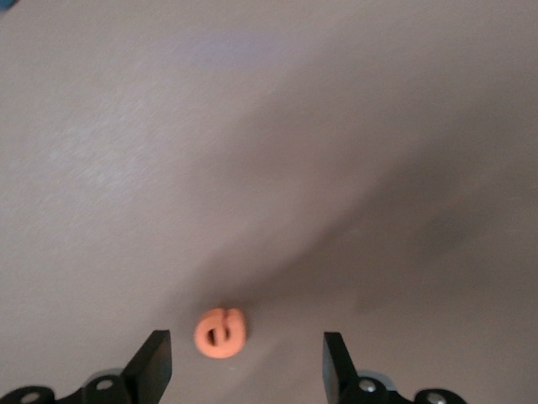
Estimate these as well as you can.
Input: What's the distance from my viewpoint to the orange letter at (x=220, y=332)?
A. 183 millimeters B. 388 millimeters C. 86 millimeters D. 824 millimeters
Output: A
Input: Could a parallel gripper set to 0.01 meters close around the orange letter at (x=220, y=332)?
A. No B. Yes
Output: A
